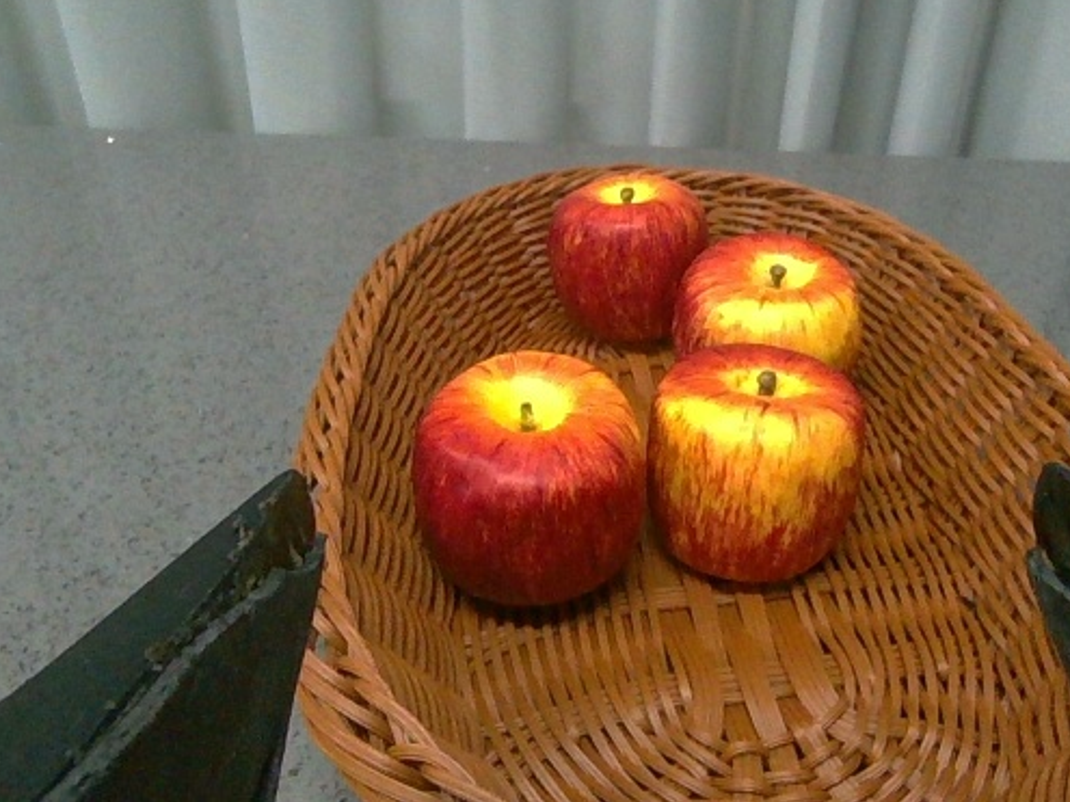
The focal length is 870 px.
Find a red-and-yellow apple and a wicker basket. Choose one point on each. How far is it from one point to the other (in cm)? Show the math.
Red-and-yellow apple: pixel (630, 232), depth ~ 34.5 cm
Wicker basket: pixel (893, 675), depth ~ 24.0 cm
Difference in the image plane ~ 14.8 cm
Depth difference = 34.5 - 24.0 = 10.5 cm
Total distance = sqrt(difference in the image plane**2 + depth difference**2) = sqrt(14.8**2 + 10.5**2) = 18.1 cm
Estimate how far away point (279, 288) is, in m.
0.452
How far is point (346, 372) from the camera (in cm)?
27.8
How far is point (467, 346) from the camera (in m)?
0.364
